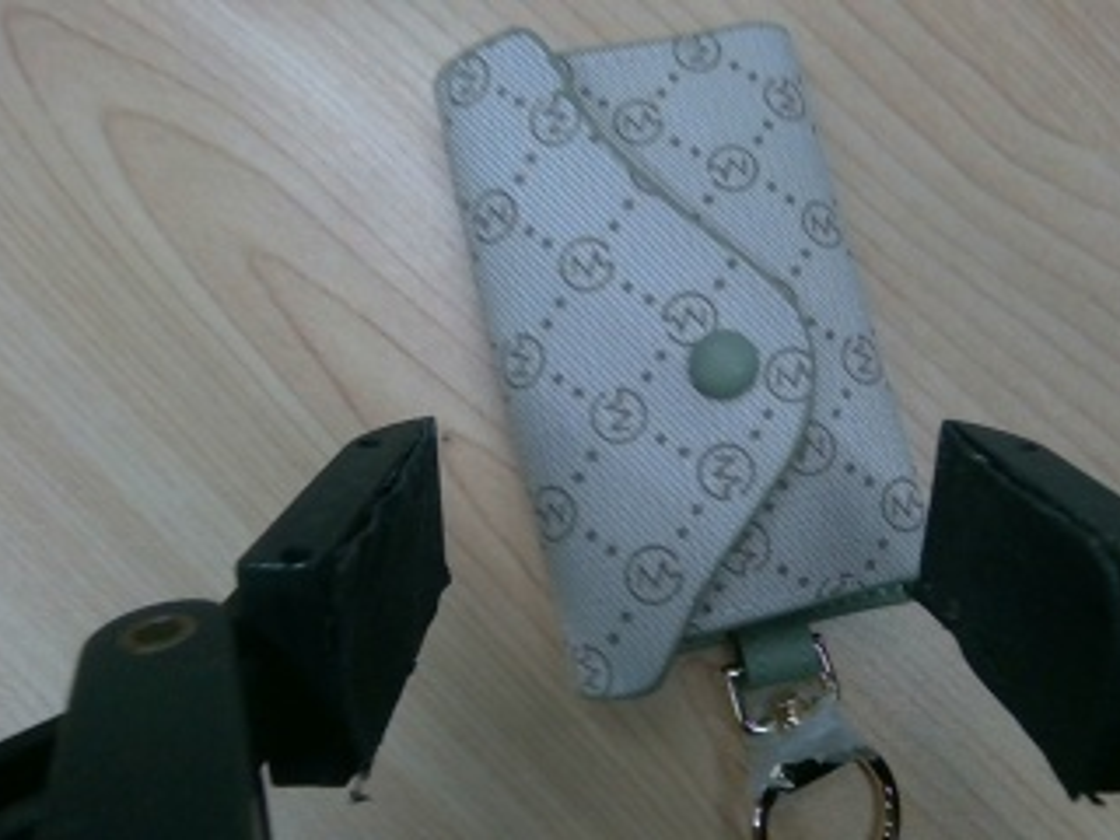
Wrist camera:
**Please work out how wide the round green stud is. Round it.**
1 centimeter

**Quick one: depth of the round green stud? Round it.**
11 centimeters

